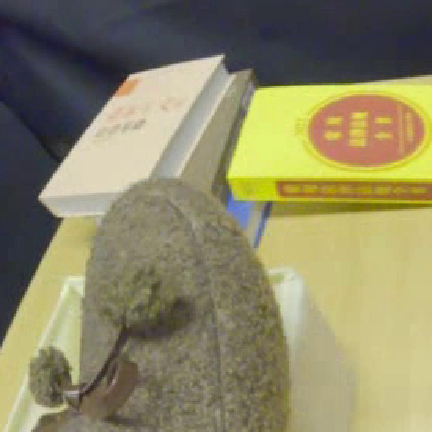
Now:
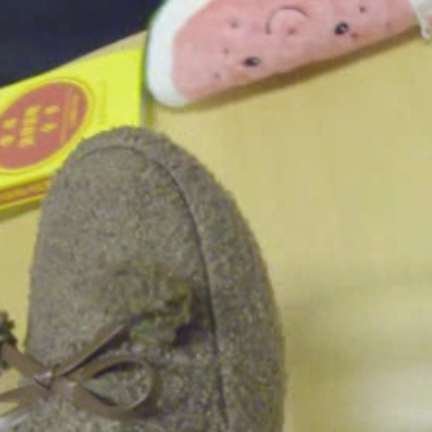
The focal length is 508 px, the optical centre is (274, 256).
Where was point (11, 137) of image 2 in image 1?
[338, 134]
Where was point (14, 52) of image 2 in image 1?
[295, 55]
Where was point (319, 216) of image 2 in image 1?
out of view
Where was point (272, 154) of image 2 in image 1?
out of view
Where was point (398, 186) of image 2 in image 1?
out of view
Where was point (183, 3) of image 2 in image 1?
out of view
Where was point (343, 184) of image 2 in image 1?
out of view
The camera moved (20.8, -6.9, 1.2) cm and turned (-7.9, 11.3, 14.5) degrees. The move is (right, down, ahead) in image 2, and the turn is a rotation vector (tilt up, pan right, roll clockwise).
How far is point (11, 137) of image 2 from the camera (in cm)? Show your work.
Match in image 1: (338, 134)
Lens distortion: too large to triangulate
Estimated depth ≈ 48.1 cm
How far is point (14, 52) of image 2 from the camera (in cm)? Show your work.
Match in image 1: (295, 55)
Lens distortion: too large to triangulate
Estimated depth ≈ 66.8 cm
